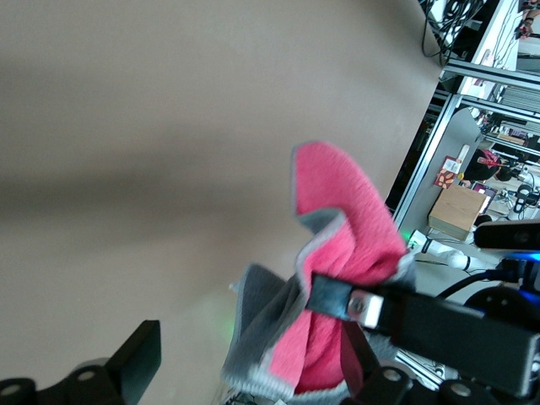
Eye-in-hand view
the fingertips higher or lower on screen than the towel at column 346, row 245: lower
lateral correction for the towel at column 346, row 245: right
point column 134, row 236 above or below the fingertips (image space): above
